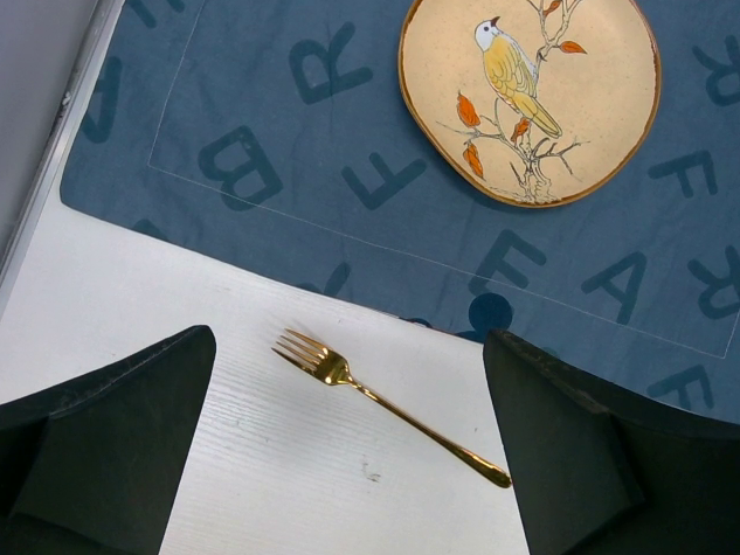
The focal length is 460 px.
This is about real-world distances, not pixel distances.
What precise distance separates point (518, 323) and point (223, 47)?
0.299 metres

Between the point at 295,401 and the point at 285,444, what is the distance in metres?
0.032

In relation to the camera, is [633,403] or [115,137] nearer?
[633,403]

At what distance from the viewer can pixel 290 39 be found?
335 mm

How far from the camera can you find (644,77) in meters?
0.350

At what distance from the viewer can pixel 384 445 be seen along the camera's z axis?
0.339m

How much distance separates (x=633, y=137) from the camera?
1.136 ft

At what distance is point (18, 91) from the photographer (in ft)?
1.060

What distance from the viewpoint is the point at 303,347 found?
331mm

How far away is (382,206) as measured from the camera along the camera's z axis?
0.341 m

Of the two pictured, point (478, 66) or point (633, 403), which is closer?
point (633, 403)

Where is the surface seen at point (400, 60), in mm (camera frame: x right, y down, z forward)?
(22, -157, 330)

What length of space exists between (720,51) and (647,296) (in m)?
0.214

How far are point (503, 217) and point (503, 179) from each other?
2.9 cm

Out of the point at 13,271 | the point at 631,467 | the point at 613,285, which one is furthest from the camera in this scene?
the point at 613,285

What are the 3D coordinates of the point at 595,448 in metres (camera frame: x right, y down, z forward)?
(0.039, 0.029, 0.078)

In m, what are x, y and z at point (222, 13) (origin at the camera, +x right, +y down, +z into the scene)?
(-0.107, -0.191, 0.329)

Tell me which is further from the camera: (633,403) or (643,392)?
(643,392)

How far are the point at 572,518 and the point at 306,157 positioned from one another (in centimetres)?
29.5

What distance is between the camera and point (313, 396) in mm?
334

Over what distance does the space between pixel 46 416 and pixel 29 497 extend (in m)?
0.013

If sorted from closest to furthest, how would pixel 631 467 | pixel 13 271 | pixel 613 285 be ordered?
pixel 631 467 < pixel 13 271 < pixel 613 285

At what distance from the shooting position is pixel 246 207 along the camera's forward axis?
0.329m
